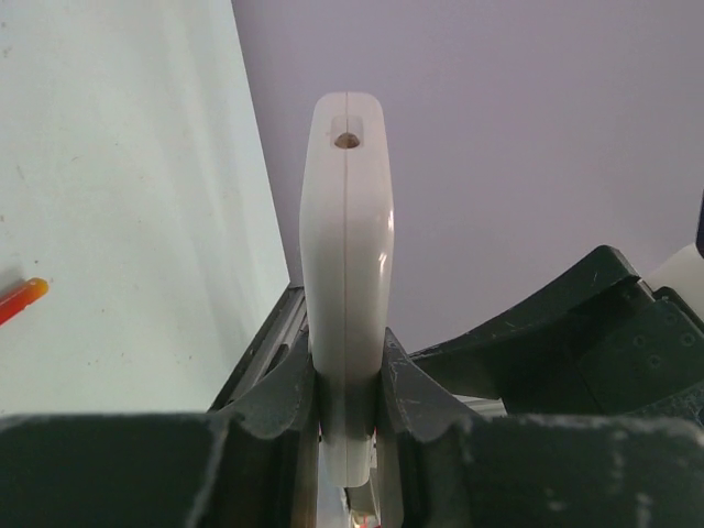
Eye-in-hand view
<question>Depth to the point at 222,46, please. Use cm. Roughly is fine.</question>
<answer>Approximately 56 cm</answer>
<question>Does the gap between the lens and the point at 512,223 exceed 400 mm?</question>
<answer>Yes</answer>
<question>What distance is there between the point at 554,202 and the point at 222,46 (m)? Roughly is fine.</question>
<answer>Approximately 0.58 m</answer>
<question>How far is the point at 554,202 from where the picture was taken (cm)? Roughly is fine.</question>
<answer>Approximately 74 cm</answer>
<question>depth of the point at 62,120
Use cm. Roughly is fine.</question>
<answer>Approximately 26 cm</answer>
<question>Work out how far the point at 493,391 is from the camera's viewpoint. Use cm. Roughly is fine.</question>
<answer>Approximately 23 cm</answer>
